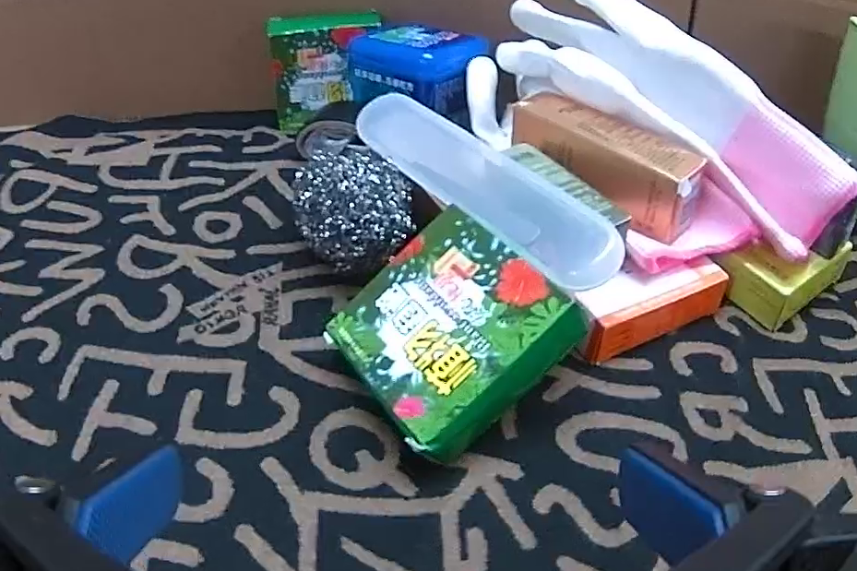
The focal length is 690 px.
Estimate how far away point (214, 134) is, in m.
0.372
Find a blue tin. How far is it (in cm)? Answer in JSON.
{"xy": [411, 67], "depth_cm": 31.6}
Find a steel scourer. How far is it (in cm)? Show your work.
Pixel: (350, 205)
Edges: (311, 247), (393, 165)
Apparent span = √((393 - 311)² + (247 - 165)²) = 116 px
Real span ≈ 4.4 cm
Distance from the camera = focal length × real span / apparent span = 690 × 4.4 / 116 = 26.2 cm
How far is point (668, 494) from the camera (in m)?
0.107
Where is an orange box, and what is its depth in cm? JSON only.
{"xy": [657, 312], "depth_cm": 23.8}
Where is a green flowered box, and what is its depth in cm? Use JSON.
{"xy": [457, 347], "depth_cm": 20.5}
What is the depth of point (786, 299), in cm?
24.2
